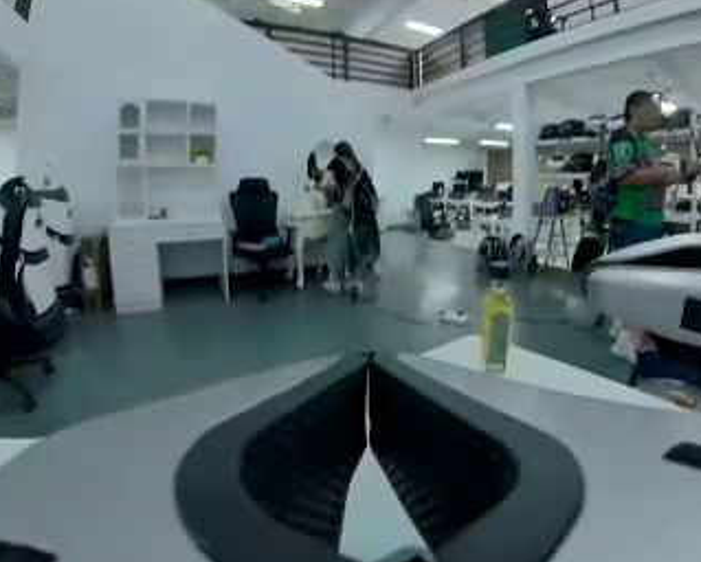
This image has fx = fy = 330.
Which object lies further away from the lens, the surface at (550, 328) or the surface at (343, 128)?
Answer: The surface at (343, 128)
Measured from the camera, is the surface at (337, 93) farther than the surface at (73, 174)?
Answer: Yes
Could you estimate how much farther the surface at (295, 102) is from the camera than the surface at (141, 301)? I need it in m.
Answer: Around 0.63 m
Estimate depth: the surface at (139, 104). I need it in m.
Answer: Around 2.46 m
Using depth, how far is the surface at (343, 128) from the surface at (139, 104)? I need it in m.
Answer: Around 2.33 m
